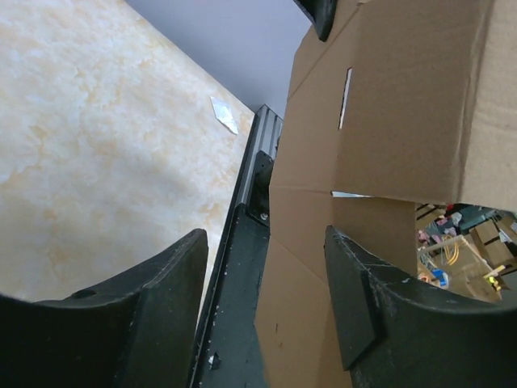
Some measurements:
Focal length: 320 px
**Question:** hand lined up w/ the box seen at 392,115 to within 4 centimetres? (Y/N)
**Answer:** N.

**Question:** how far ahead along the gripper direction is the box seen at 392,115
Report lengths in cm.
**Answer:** About 1.9 centimetres.

